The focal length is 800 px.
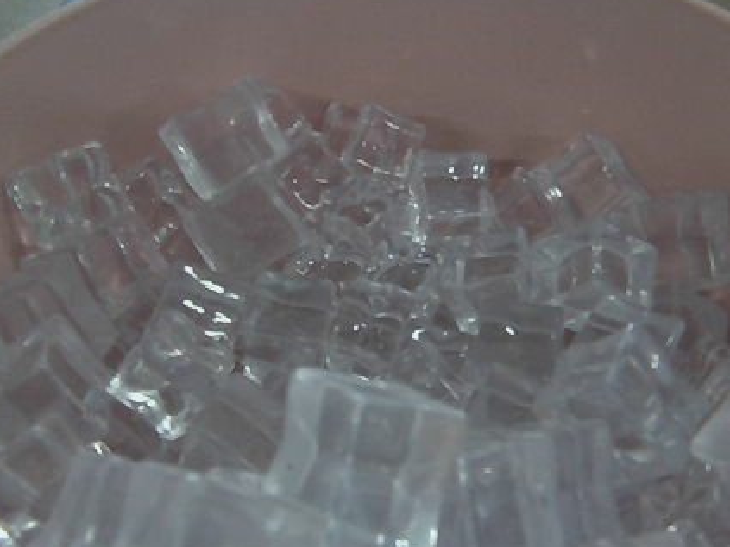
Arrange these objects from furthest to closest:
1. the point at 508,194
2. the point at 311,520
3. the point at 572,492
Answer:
the point at 508,194 → the point at 572,492 → the point at 311,520

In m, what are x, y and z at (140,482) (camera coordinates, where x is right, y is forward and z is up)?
(-0.030, 0.109, -0.028)

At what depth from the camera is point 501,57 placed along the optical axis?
0.225 metres

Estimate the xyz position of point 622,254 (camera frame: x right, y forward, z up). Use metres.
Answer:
(0.060, 0.186, 0.004)

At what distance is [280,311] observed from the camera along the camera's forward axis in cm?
18.5

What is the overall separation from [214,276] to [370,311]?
37 millimetres

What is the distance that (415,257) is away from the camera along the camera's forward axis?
0.197 metres

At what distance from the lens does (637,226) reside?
0.195 meters

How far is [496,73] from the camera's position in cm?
22.7

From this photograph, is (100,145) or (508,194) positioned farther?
(508,194)

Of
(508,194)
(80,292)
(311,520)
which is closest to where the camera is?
(311,520)

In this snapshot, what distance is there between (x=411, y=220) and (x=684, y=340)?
70mm

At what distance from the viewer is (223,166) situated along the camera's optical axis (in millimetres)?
198

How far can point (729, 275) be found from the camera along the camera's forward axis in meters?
0.194

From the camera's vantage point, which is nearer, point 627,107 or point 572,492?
point 572,492

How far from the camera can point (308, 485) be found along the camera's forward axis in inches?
4.53

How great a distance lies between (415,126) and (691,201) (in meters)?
0.073

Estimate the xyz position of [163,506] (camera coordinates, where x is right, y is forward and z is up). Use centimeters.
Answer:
(-2.7, 10.7, -3.1)

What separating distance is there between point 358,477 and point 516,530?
27 millimetres

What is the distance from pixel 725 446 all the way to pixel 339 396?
2.62 inches

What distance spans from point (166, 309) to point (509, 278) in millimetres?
78

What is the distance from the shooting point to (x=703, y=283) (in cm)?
19.3

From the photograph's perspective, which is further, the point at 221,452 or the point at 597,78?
the point at 597,78
